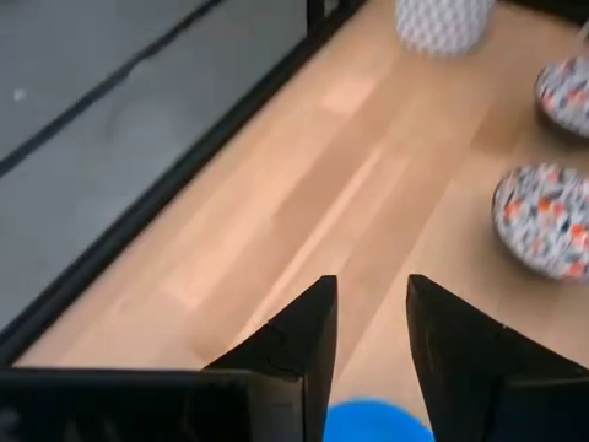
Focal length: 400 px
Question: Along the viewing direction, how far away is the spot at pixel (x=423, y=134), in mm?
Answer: 470

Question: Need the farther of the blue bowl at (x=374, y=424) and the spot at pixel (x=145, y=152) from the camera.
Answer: spot at pixel (x=145, y=152)

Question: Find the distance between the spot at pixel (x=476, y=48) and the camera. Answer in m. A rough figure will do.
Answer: 0.55

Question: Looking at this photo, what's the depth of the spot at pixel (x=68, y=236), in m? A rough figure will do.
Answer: 1.48

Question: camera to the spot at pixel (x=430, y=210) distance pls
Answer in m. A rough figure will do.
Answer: 0.42

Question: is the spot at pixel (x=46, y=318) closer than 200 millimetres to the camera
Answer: No.

